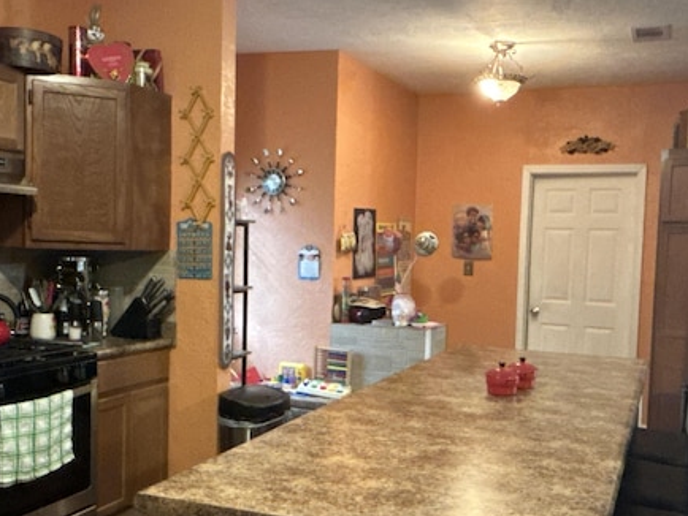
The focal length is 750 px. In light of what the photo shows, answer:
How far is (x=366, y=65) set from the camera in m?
5.12

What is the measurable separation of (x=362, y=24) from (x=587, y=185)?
237 centimetres

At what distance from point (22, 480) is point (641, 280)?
432cm

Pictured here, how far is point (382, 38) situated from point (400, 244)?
1557 millimetres

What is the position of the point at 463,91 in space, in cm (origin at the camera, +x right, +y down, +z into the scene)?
(93, -129, 584)

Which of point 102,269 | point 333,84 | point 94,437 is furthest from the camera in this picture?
point 333,84

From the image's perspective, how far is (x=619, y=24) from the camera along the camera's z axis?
401cm

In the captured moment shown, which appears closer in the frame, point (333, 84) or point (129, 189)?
point (129, 189)

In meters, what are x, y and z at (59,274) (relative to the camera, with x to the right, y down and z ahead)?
(-1.35, 0.08, 3.67)

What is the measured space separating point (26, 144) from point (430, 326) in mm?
2536

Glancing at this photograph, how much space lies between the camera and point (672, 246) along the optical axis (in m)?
4.73

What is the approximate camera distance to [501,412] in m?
1.99

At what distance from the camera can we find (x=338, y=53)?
474 cm

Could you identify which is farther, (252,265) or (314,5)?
(252,265)

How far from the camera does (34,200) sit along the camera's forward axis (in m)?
3.26

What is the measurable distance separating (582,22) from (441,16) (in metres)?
0.76

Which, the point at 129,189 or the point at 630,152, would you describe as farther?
the point at 630,152

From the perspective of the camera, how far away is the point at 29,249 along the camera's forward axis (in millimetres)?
3545

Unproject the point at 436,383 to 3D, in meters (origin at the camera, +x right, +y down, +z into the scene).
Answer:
(0.30, 0.41, 2.38)

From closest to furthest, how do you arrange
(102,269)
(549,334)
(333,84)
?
(102,269), (333,84), (549,334)

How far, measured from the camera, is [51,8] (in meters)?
3.71

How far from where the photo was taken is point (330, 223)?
4702 millimetres

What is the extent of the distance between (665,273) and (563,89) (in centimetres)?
168
